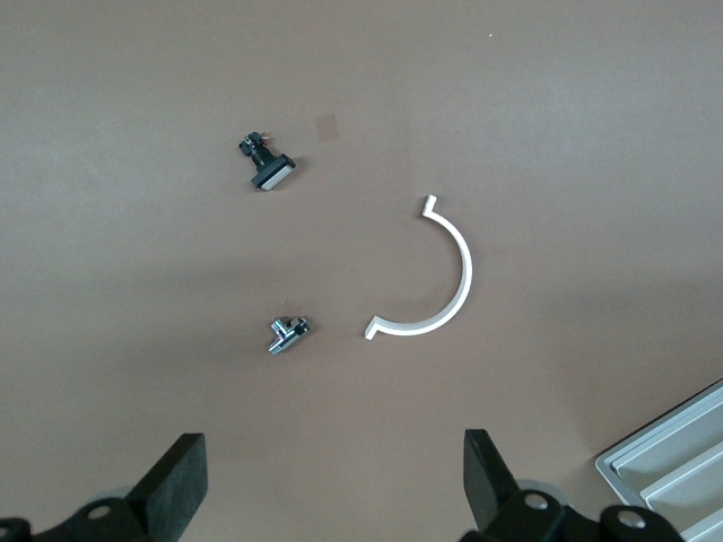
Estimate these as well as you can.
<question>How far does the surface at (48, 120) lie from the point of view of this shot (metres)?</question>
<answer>0.521 metres</answer>
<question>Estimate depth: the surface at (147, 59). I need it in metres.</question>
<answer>0.506 metres</answer>
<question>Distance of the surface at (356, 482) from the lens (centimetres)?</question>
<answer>60.9 centimetres</answer>
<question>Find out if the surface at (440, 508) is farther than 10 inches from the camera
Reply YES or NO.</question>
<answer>YES</answer>
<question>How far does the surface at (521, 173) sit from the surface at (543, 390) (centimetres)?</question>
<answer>28.4 centimetres</answer>
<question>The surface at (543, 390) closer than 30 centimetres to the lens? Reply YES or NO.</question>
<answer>NO</answer>
